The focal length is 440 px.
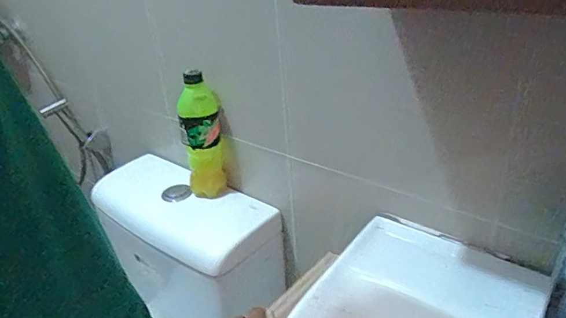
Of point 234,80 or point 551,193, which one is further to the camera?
point 234,80

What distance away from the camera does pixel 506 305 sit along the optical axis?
1.444ft

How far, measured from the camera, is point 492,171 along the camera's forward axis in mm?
445

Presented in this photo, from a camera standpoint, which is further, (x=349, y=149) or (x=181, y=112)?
(x=181, y=112)

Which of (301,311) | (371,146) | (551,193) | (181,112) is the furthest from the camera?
(181,112)

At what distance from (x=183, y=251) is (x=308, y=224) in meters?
0.21

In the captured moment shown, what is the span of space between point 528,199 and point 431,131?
11.6 cm

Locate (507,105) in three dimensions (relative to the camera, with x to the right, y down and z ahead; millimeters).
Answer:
(185, -44, 360)

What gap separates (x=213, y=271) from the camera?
676 mm

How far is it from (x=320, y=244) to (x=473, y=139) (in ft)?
1.15

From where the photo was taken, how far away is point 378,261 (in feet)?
1.73

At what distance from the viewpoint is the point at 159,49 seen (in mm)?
808

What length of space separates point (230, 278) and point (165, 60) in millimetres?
410

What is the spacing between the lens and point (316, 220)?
2.302 ft

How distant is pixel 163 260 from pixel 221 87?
301 millimetres

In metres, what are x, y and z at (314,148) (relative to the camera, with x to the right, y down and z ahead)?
(0.046, -0.015, 0.634)

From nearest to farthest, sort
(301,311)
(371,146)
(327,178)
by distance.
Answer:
(301,311)
(371,146)
(327,178)

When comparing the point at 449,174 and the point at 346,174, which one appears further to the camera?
the point at 346,174

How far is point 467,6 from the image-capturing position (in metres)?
0.25

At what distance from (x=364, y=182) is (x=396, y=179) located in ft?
0.17

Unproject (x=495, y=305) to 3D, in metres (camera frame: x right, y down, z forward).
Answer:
(0.215, 0.149, 0.444)

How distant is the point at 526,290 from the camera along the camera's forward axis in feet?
1.47

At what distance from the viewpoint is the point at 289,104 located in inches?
24.73
